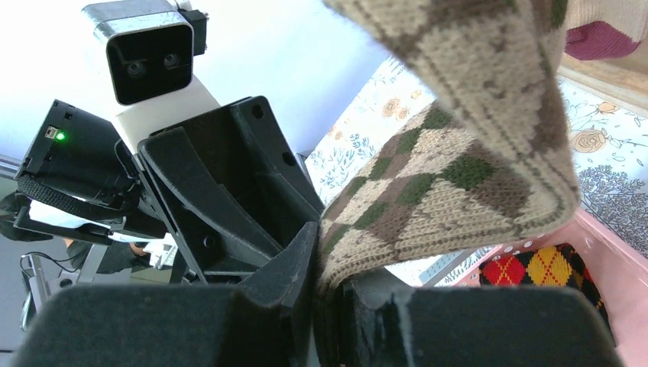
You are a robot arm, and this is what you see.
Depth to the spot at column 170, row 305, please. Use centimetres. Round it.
Approximately 3 centimetres.
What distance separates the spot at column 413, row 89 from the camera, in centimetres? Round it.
Roughly 57 centimetres.
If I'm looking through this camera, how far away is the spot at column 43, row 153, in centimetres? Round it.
19 centimetres, roughly.
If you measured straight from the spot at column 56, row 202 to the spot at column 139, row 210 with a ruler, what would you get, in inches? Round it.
roughly 2 inches
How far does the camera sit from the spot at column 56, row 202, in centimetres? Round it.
The spot at column 56, row 202 sits about 22 centimetres away.
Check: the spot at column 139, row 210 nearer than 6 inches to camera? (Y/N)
N
